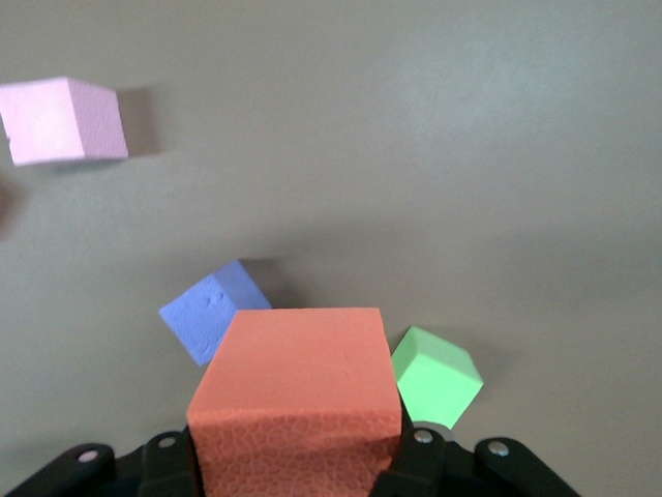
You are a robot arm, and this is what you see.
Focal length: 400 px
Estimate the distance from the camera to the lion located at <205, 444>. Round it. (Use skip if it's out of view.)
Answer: skip
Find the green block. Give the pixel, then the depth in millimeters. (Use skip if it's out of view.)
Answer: <435, 376>, 318 mm
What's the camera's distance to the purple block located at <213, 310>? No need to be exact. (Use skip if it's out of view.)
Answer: 326 mm
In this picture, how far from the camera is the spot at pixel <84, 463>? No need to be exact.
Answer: 100 mm
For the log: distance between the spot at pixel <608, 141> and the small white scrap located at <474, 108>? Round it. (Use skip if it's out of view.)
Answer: skip
